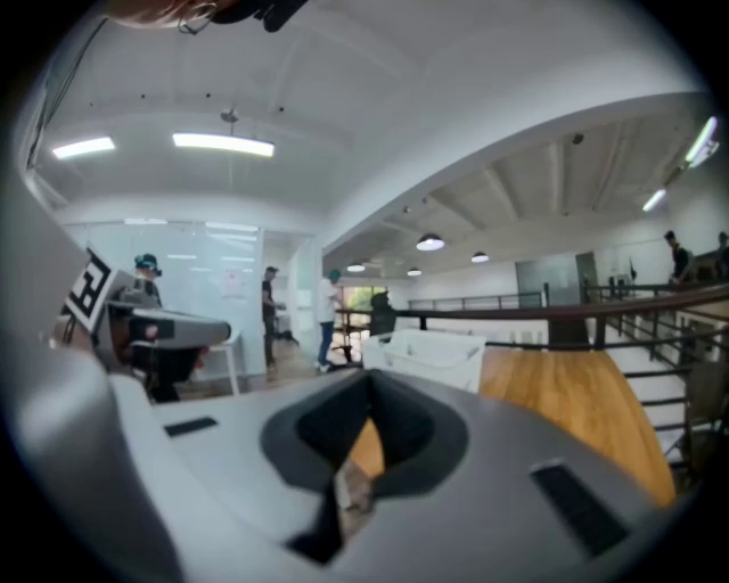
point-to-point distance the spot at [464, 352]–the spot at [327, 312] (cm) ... 210
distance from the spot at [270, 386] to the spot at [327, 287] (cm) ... 152
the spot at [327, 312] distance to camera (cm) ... 238
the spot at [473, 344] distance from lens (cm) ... 47
